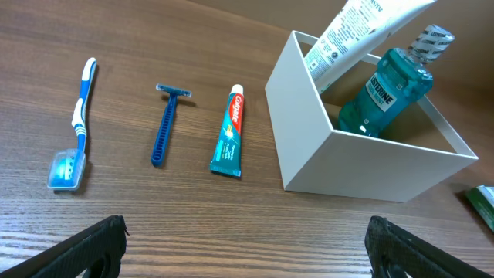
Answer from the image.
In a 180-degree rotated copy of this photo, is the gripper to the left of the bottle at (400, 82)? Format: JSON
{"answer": "no"}
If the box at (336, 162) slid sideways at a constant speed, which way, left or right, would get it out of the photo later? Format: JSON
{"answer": "left"}
